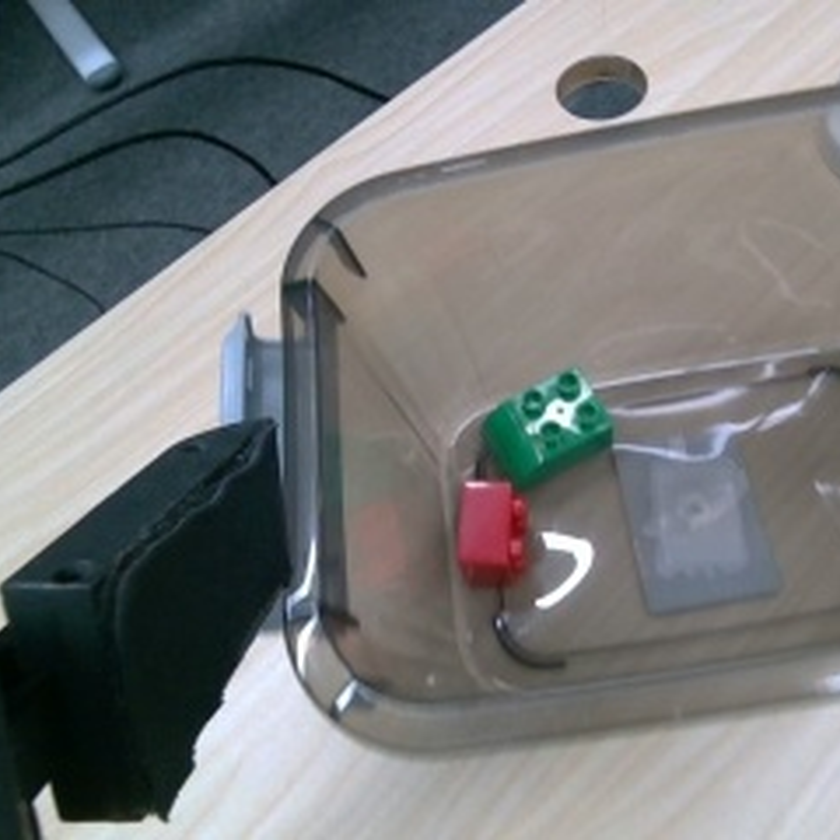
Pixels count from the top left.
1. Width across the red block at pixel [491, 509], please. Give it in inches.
1.0 inches.
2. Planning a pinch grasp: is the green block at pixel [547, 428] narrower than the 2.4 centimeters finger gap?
No.
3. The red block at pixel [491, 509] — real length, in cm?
3.9 centimeters.
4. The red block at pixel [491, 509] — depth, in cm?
28.2 centimeters.
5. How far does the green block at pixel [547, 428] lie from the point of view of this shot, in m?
0.303 meters.
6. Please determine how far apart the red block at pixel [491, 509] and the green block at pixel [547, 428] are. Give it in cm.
4.2 centimeters.
